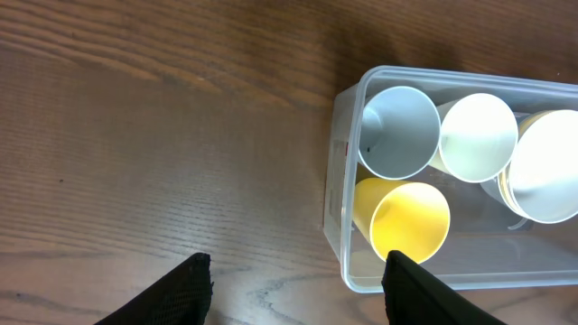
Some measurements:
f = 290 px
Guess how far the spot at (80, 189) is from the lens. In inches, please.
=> About 11 inches
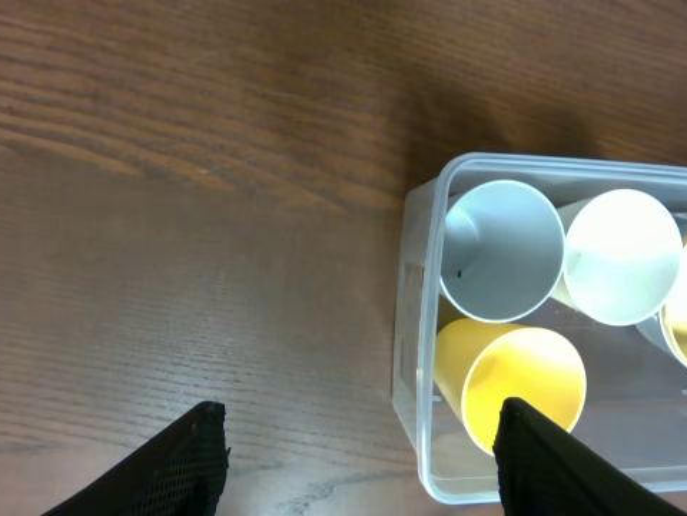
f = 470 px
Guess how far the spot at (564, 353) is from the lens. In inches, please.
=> About 10 inches
